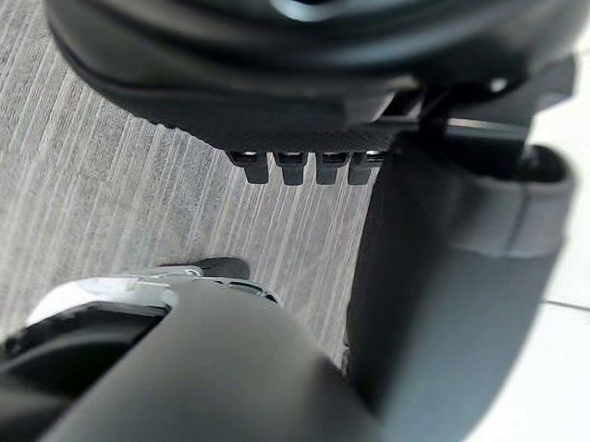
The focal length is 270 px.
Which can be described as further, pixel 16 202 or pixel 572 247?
pixel 16 202

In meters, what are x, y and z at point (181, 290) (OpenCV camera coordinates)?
(-0.040, 0.025, 0.098)

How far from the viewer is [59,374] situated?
65mm

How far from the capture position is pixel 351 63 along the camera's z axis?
0.147ft

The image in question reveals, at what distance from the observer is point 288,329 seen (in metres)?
0.087

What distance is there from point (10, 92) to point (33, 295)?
0.387 m

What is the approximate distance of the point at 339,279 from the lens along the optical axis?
0.728 metres

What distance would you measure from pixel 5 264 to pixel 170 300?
672mm

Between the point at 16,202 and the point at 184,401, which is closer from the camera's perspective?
the point at 184,401

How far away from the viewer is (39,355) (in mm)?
67

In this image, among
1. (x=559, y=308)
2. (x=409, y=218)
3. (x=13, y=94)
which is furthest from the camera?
(x=13, y=94)

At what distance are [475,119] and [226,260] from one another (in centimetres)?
62.6

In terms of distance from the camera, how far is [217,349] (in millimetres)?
67

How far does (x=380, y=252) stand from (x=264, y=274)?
0.630m

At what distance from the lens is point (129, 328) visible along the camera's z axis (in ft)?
0.250

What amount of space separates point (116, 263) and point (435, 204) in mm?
680

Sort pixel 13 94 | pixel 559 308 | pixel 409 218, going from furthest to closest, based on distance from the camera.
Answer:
1. pixel 13 94
2. pixel 559 308
3. pixel 409 218

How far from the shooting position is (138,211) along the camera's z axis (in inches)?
23.54

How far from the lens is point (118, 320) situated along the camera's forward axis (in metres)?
0.077

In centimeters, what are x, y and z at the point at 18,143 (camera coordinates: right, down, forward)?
(-51.9, -14.5, 54.0)

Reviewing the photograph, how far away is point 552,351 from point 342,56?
1.654 feet

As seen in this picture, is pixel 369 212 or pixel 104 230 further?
pixel 104 230

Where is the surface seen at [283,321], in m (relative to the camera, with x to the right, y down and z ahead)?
(-0.004, 0.034, 0.092)
